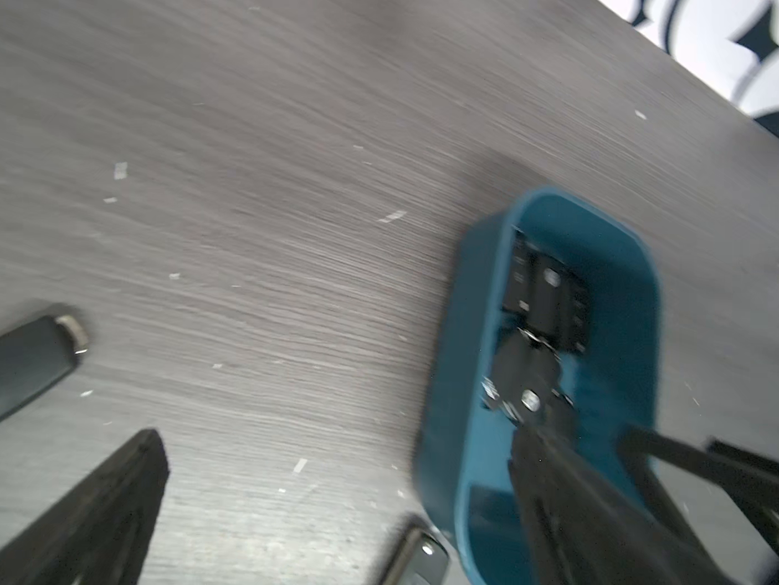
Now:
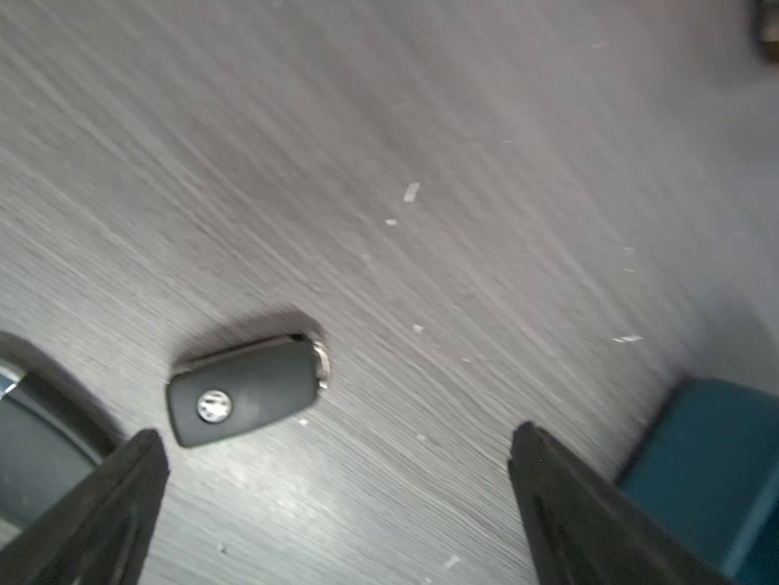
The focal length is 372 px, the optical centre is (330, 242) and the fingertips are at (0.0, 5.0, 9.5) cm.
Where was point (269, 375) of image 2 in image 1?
[17, 360]
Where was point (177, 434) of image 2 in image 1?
out of view
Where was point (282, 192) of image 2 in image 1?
out of view
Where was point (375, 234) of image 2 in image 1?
[99, 214]
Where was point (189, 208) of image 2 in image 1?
out of view
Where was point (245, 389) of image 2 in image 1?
out of view
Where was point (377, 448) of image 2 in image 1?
[175, 391]
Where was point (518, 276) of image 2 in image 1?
[258, 201]
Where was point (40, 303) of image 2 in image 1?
out of view
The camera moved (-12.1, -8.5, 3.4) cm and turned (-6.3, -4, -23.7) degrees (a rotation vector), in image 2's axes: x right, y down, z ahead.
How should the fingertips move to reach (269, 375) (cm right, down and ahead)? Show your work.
In image 1: (17, 360)
Lens distortion: small
With the camera's turn undone = (17, 360) rotated by (6.3, 4, 23.7) degrees = (50, 192)
Parallax in x = 50 - 269 = -219 px
Pixels from centre = 50 - 330 = -280 px
Depth = (focal length * move right - pixels from centre * move ahead) / parallax = (372 * (-12.1) - (-280) * 3.4) / (-219) = (-4501.2 - (-952)) / (-219) = -3549.2 / (-219) = 16.2 cm
Right of the camera ~ -2.7 cm
Down from the camera ~ 5.4 cm
From the fingertips = (right, down, depth) - fingertips = (-2.7, 5.4, 16.2) - (0.0, 5.0, 9.5) = (-2.7, 0.4, 6.7) cm
Between the fingers? no
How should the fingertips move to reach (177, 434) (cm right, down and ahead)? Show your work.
In image 1: out of view, so can't triangulate
Estimated depth ~ 14.8 cm
Right of the camera ~ -6.1 cm
Down from the camera ~ 7.2 cm
From the fingertips = (right, down, depth) - fingertips = (-6.1, 7.2, 14.8) - (0.0, 5.0, 9.5) = (-6.1, 2.2, 5.3) cm
Between the fingers? no
